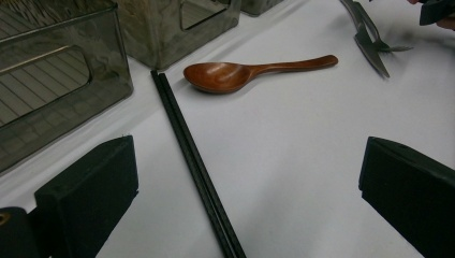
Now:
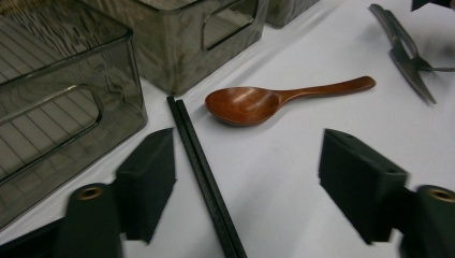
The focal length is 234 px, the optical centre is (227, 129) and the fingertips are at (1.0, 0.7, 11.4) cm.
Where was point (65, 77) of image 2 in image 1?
[57, 39]
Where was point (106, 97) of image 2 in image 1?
[96, 64]
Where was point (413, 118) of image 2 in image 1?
[370, 90]
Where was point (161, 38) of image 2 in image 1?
[144, 15]
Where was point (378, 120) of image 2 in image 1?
[338, 91]
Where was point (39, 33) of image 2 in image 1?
[33, 18]
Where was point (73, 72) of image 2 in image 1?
[64, 35]
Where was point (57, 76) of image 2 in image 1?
[50, 37]
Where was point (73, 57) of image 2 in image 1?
[66, 21]
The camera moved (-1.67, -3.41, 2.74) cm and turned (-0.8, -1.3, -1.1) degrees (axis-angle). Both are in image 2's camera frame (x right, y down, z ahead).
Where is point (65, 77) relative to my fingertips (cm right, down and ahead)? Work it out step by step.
In image 1: (57, 39)
Lens distortion: small
Without the rotation = (57, 39) rotated by (0.8, 1.3, 1.1) degrees = (66, 34)
Disparity in y = 34 - 77 = -43 px
Pixels from centre = 34 - 129 = -95 px
Depth = (focal length · move down - pixels from centre · move ahead) / disparity = (234 · (-3.41) - (-95) · 2.74) / (-43) = (-797.94 - (-260.3)) / (-43) = -537.64 / (-43) = 12.5 cm
Right of the camera = (x - centre x) · depth / focal length = (65 - 227) · 12.5 / 234 = -8.7 cm
Down from the camera = (y - centre y) · depth / focal length = (77 - 129) · 12.5 / 234 = -2.8 cm
From the fingertips = (right, down, depth) - fingertips = (-8.7, -2.8, 12.5) - (1.0, 0.7, 11.4) = (-9.7, -3.5, 1.1) cm
If I closed now, would that point be between the fingertips? no
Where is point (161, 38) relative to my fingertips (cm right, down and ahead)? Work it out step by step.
In image 1: (144, 15)
Lens distortion: small
Without the rotation = (144, 15) rotated by (0.8, 1.3, 1.1) degrees = (152, 10)
Disparity in y = 10 - 38 = -28 px
Pixels from centre = 10 - 129 = -119 px
Depth = (focal length · move down - pixels from centre · move ahead) / disparity = (234 · (-3.41) - (-119) · 2.74) / (-28) = (-797.94 - (-326.06)) / (-28) = -471.88 / (-28) = 16.9 cm
Right of the camera = (x - centre x) · depth / focal length = (161 - 227) · 16.9 / 234 = -4.8 cm
Down from the camera = (y - centre y) · depth / focal length = (38 - 129) · 16.9 / 234 = -6.6 cm
From the fingertips = (right, down, depth) - fingertips = (-4.8, -6.6, 16.9) - (1.0, 0.7, 11.4) = (-5.8, -7.3, 5.5) cm
If I closed now, would that point be between the fingertips? no
